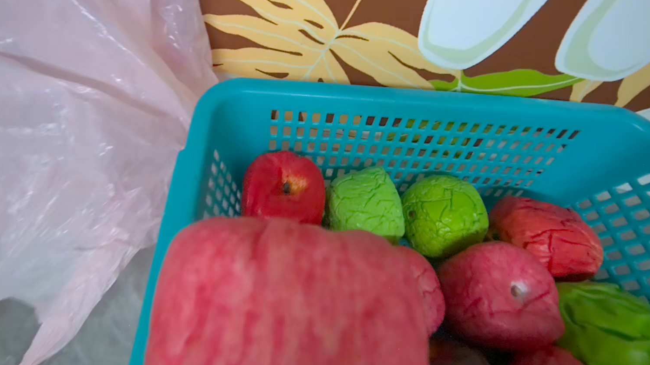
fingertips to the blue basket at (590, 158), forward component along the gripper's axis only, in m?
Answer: 0.163 metres.
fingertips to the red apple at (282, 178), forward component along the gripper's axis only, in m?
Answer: 0.128 metres.
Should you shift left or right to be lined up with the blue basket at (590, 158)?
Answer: Right.
